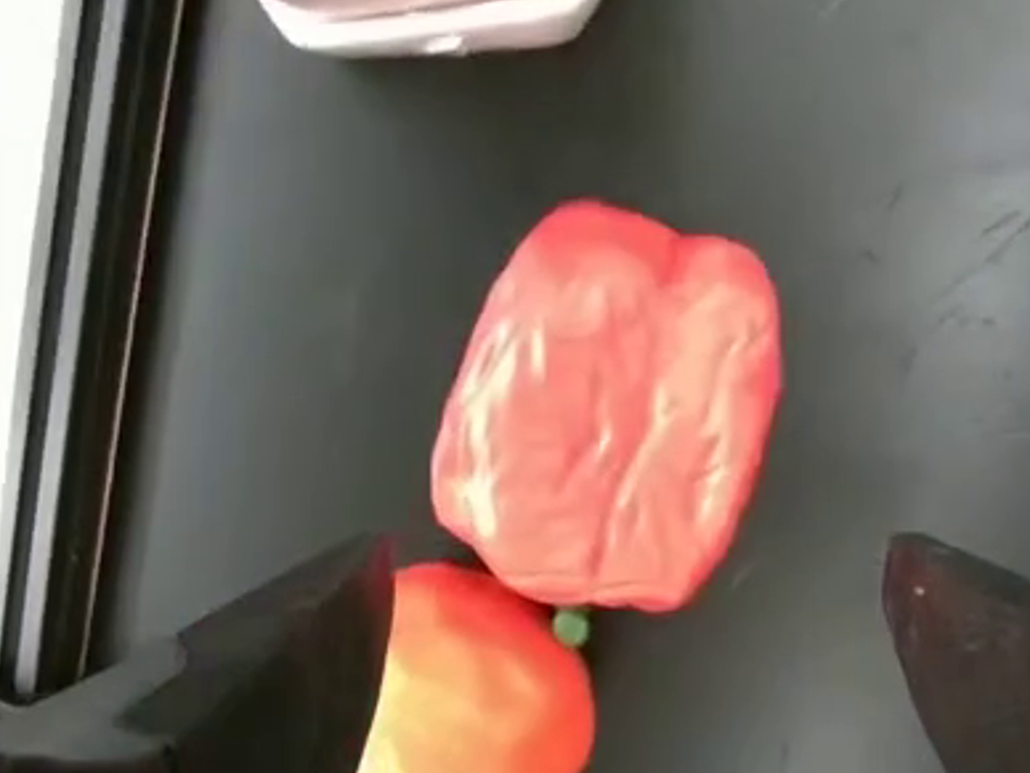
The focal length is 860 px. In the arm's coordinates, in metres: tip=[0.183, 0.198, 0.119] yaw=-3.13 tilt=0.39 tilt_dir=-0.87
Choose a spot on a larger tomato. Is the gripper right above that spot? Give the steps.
Larger tomato: pixel (611, 410)
Going straight down, the gripper lands at: (694, 502)
Error right in the image: about -0.016 m
Error up in the image: about 0.017 m
Image right, in the arm's axes = (cos(yaw), sin(yaw)) = (cos(-3.13), sin(-3.13)) = (-1.000, -0.012)
Image up, in the arm's axes = (-sin(yaw), cos(yaw)) = (0.012, -1.000)
Move = error right * image right + error up * image up = -0.016 * (-1.000, -0.012) + 0.017 * (0.012, -1.000) = (0.016, -0.017) m
New position = tip + move = (0.183, 0.198) + (0.016, -0.017) = (0.199, 0.181) m
Length of the move = sqrt(0.016^2 + (-0.017)^2) = 0.023 m
Lined up (within 0.02 m)? 0.023 >= 0.02, so no
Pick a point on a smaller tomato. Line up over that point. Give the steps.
Smaller tomato: pixel (479, 726)
Going straight down, the gripper lands at: (694, 502)
Error right in the image: about -0.043 m
Error up in the image: about -0.048 m
Image right, in the arm's axes = (cos(yaw), sin(yaw)) = (cos(-3.13), sin(-3.13)) = (-1.000, -0.012)
Image up, in the arm's axes = (-sin(yaw), cos(yaw)) = (0.012, -1.000)
Move = error right * image right + error up * image up = -0.043 * (-1.000, -0.012) + (-0.048) * (0.012, -1.000) = (0.042, 0.049) m
New position = tip + move = (0.183, 0.198) + (0.042, 0.049) = (0.225, 0.247) m
Length of the move = sqrt(0.042^2 + 0.049^2) = 0.065 m
Lined up already (within 0.02 m)? 0.065 >= 0.02, so no
